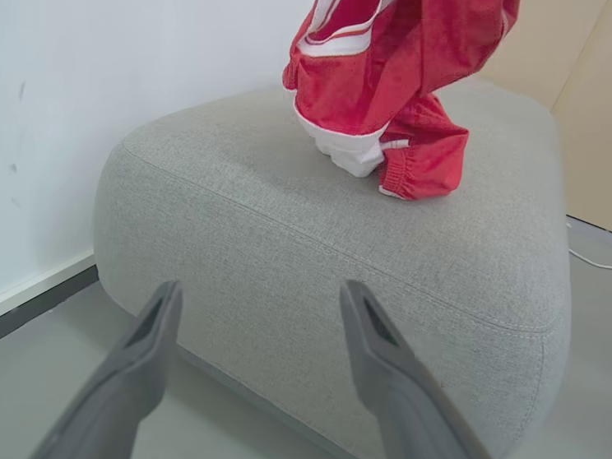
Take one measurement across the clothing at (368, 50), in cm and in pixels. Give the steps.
Actual size ~ 14.2 cm
Edge pixels: (301, 27), (456, 80)
Size in the image = sqrt((456 - 301)**2 + (80 - 27)**2) = 164 px
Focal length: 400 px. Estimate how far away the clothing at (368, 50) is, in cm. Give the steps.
Depth = focal length * actual size / size in the image = 400 * 14.2 / 164 = 34.6 cm
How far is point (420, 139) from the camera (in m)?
0.379
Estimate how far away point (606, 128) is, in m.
1.162
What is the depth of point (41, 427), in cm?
50.4
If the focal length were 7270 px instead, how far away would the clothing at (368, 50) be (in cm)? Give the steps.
Depth = focal length * actual size / size in the image = 7270 * 14.2 / 164 = 629.5 cm
